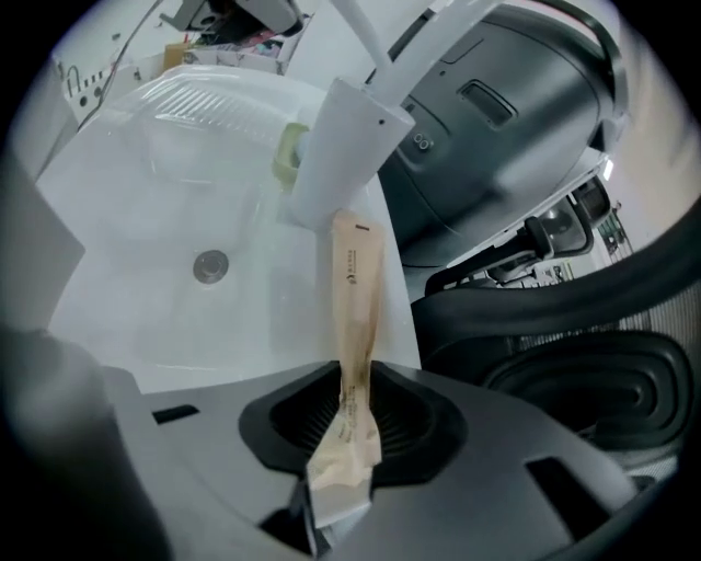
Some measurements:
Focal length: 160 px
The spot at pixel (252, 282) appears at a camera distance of 114 mm.
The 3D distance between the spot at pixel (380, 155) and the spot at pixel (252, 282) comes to 134 mm.
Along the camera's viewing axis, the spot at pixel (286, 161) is 158 mm out.
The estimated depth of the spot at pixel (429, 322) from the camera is 170 mm.
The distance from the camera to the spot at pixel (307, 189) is 124 mm.
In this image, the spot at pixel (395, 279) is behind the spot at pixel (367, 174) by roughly 27 mm.
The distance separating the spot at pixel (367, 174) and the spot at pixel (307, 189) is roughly 51 mm.
